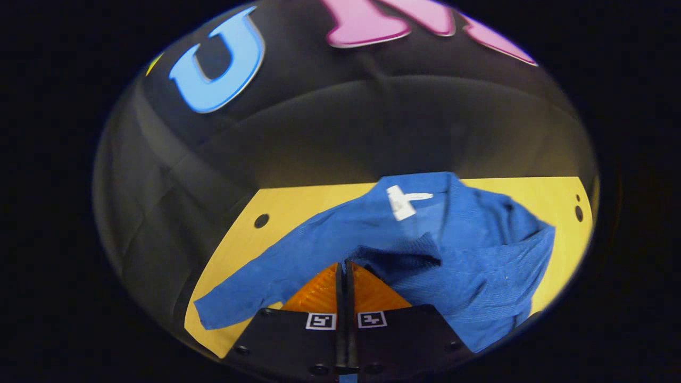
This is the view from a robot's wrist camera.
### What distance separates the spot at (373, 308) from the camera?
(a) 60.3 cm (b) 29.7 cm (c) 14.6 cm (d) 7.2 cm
(d)

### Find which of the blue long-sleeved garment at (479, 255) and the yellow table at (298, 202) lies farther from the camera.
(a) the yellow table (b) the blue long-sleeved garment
(a)

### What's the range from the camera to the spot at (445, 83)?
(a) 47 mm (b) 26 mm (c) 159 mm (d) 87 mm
(c)

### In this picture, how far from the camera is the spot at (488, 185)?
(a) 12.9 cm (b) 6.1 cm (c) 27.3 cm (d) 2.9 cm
(c)

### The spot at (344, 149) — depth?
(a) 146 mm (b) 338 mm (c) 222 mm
(b)

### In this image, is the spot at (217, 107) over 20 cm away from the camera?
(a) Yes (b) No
(a)

